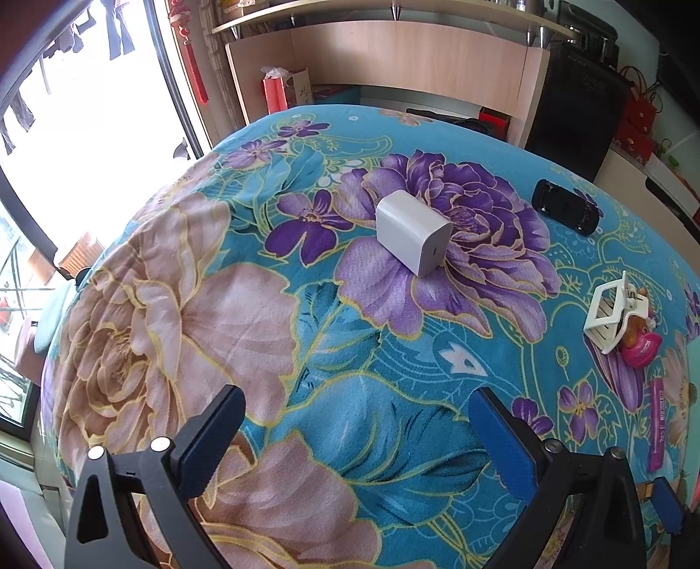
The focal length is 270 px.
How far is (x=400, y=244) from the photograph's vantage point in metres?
0.162

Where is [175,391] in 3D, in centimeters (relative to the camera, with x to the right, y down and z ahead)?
(-11.2, 5.1, 13.5)

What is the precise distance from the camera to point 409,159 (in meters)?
0.240

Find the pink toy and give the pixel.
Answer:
(641, 350)

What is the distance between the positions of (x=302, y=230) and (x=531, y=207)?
213 mm

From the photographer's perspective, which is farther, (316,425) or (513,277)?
(513,277)

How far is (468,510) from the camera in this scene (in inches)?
3.83

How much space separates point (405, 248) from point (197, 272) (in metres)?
0.149

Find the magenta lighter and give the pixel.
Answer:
(659, 425)

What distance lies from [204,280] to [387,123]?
29.0cm

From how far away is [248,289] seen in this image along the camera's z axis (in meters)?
0.170

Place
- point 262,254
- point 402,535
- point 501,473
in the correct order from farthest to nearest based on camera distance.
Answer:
1. point 262,254
2. point 402,535
3. point 501,473

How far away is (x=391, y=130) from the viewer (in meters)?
0.276

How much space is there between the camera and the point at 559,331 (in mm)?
145

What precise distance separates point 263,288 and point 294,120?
289 millimetres

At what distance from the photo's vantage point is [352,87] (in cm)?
114.1

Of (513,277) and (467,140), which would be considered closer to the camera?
(513,277)

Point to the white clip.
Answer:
[612,317]

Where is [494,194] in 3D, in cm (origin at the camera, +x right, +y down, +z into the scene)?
(13.1, -10.7, 21.2)

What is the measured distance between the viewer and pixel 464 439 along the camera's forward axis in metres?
0.118
